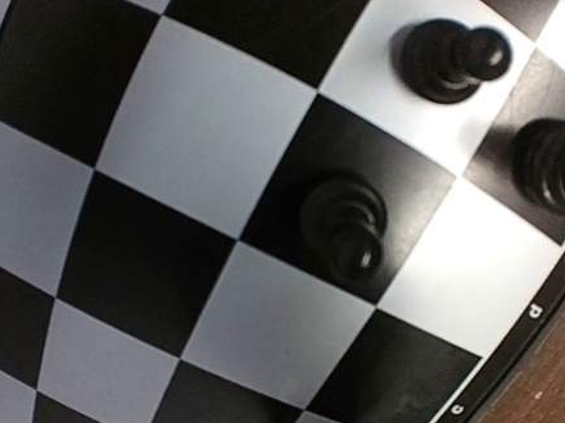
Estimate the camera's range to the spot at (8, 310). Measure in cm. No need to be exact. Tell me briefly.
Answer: Its depth is about 9 cm.
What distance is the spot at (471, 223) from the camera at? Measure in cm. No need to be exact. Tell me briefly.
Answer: The camera is 8 cm from the spot at (471, 223).
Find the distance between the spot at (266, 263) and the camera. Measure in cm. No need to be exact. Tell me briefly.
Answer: The depth is 8 cm.
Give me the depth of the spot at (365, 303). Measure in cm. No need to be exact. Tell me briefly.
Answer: Looks like 9 cm.
